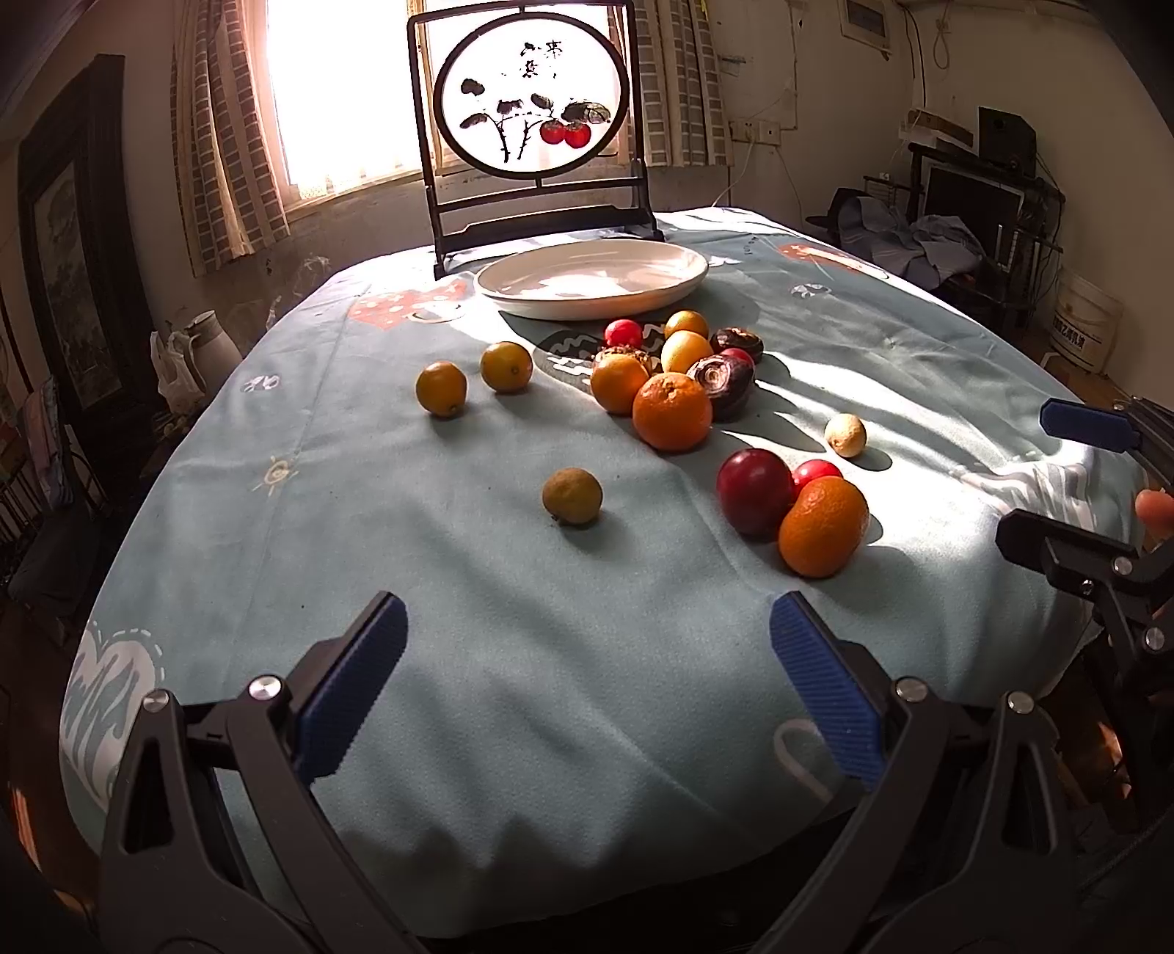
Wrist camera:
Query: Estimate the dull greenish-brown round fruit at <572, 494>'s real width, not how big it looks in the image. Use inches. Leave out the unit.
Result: 1.2
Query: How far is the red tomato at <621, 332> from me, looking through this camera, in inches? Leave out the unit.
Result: 13.7
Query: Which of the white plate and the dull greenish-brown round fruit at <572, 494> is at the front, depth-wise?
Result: dull greenish-brown round fruit
